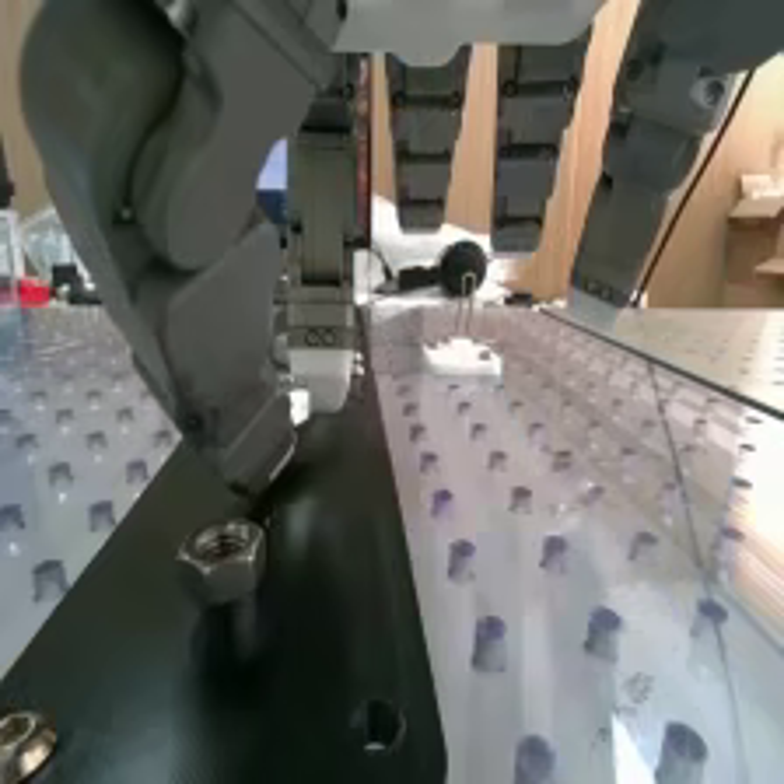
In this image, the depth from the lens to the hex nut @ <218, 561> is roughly 8 centimeters.
